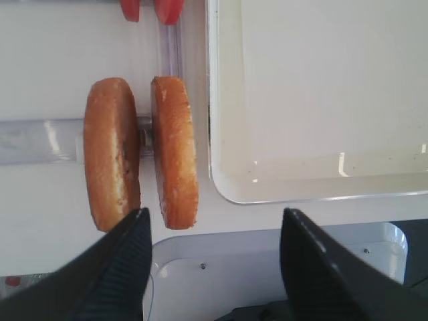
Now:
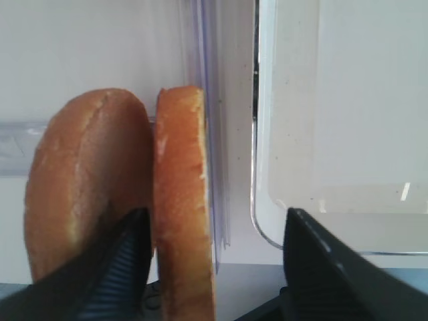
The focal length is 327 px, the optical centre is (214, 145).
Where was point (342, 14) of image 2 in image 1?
[256, 47]
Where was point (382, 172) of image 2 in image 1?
[293, 150]
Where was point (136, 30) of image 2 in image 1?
[127, 54]
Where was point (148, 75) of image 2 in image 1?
[134, 84]
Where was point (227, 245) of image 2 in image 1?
hidden
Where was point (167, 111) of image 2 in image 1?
[161, 84]
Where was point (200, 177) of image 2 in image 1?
[185, 112]
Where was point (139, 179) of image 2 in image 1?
[134, 144]
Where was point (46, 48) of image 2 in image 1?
[61, 65]
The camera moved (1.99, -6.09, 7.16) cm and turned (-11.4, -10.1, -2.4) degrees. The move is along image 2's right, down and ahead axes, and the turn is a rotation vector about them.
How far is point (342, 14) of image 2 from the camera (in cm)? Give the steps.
In image 1: (256, 47)
Lens distortion: small
With the camera's turn undone = (256, 47) rotated by (11.4, 10.1, 2.4) degrees = (329, -32)
Shift in y = -32 - 14 = -46 px
Pixels from centre = -32 - 145 = -177 px
Depth = (focal length * move down - pixels from centre * move ahead) / shift = (327 * (-6.09) - (-177) * 7.16) / (-46) = (-1991.43 - (-1267.32)) / (-46) = -724.11 / (-46) = 15.7 cm
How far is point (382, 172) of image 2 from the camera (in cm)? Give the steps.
In image 1: (293, 150)
Lens distortion: small
With the camera's turn undone = (293, 150) rotated by (11.4, 10.1, 2.4) degrees = (361, 87)
Shift in y = 87 - 172 = -85 px
Pixels from centre = 87 - 145 = -58 px
Depth = (focal length * move down - pixels from centre * move ahead) / shift = (327 * (-6.09) - (-58) * 7.16) / (-85) = (-1991.43 - (-415.28)) / (-85) = -1576.15 / (-85) = 18.5 cm
